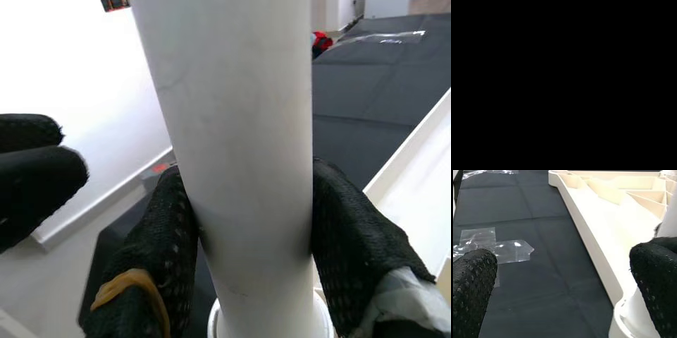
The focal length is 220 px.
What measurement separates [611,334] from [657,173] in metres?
0.532

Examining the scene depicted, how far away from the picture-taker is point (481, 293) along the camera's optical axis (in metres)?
0.081

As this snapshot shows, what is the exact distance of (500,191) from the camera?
519 millimetres

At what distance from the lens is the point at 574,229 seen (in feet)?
1.250

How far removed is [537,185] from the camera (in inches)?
22.59

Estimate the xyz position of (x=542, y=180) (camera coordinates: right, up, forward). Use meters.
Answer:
(-0.066, 0.214, 0.614)

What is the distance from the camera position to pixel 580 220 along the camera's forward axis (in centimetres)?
36.5

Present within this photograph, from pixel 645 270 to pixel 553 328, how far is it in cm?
15.4

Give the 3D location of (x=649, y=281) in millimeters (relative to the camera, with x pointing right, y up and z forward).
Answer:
(33, -11, 88)

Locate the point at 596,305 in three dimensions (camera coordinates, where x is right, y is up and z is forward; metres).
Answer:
(0.035, -0.057, 0.251)

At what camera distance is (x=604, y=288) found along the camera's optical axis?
273 mm

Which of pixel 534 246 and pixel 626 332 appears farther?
pixel 534 246

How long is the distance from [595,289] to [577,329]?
6.0 centimetres

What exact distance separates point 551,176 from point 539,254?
0.308m

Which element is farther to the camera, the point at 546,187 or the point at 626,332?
the point at 546,187

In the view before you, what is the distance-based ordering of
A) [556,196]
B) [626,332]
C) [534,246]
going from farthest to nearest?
[556,196] > [534,246] > [626,332]

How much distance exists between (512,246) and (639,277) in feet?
0.853

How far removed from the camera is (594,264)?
0.303 m

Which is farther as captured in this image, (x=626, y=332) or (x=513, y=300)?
(x=513, y=300)

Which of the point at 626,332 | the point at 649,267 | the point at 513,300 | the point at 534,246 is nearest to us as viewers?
the point at 649,267

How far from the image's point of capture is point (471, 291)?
7.2 centimetres

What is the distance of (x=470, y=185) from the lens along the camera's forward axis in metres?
0.542

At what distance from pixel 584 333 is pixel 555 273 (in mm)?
90
